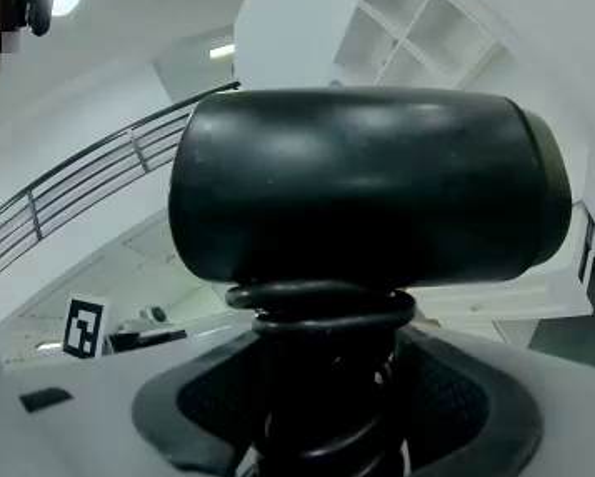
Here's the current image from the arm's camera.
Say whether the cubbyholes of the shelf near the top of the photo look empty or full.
The visible cubbyholes look mostly empty.
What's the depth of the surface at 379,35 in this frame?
1.111 meters
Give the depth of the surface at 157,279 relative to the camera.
4.031 meters
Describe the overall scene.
A large, smooth cylinder fills the middle of the view, with coiled cable wrapped around a post beneath it. Behind it is a pale indoor space with a metal railing, some cubby-style shelving and a square printed marker at the lower left. The wide-angle view makes the room look curved and tilted.
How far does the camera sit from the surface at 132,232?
2.560 meters
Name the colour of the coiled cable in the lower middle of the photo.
The coiled cable is black.
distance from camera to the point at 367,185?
0.070 meters
